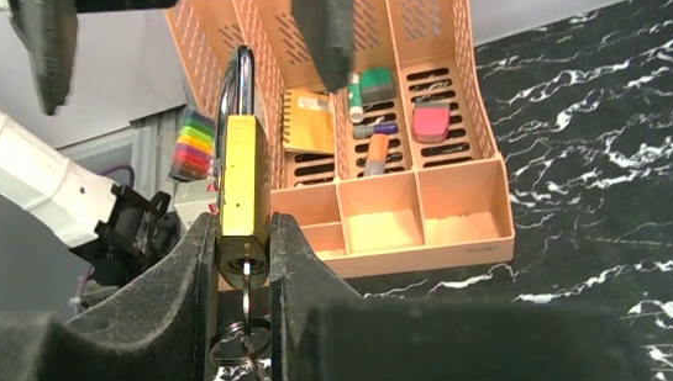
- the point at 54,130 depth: 804 mm
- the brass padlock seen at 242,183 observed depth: 125 mm
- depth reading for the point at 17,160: 434 mm
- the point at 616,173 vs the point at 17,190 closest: the point at 17,190
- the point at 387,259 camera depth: 562 mm
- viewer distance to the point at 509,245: 547 mm
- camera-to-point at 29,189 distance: 449 mm
